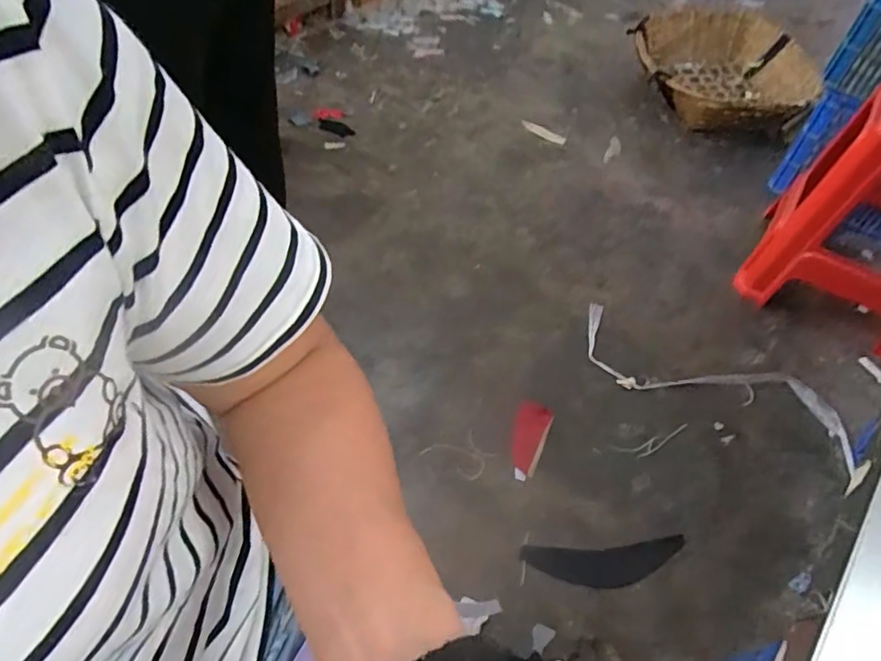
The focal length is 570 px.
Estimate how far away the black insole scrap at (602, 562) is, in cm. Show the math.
Edge pixels: (519, 557), (683, 546)
True size ~ 29.3 cm
Size in the image = sqrt((683 - 519)**2 + (557 - 546)**2) = 164 px
Depth = focal length * true size / size in the image = 570 * 29.3 / 164 = 101.8 cm
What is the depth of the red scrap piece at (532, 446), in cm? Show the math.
Edge pixels: (541, 405), (515, 478)
True size ~ 15.8 cm
Size in the image = sqrt((541 - 515)**2 + (478 - 405)**2) = 77 px
Depth = focal length * true size / size in the image = 570 * 15.8 / 77 = 117.0 cm
